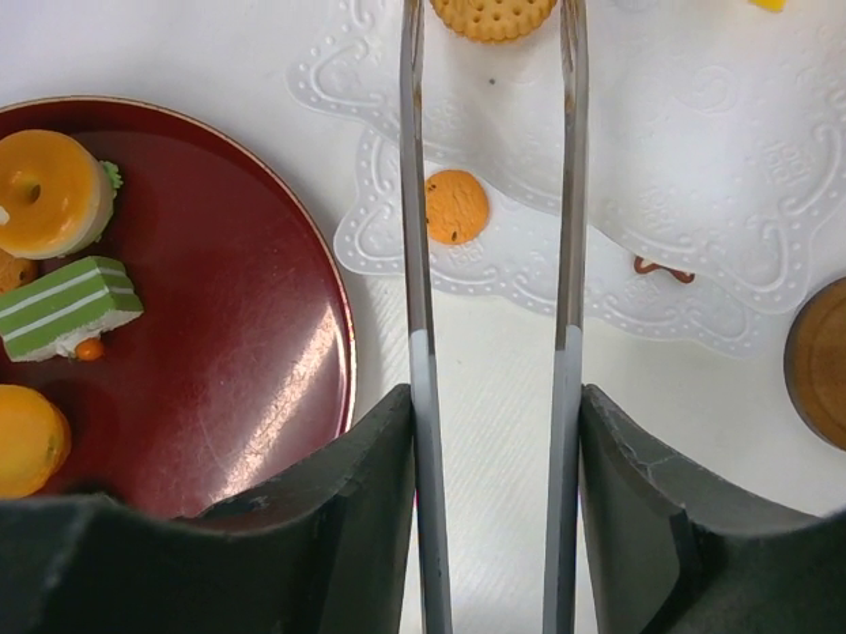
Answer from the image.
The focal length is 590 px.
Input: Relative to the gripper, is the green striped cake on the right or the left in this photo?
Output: left
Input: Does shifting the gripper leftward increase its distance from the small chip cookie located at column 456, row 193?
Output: no
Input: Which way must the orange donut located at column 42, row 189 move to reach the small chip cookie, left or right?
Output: right
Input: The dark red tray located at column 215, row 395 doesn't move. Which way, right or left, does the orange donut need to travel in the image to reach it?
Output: right
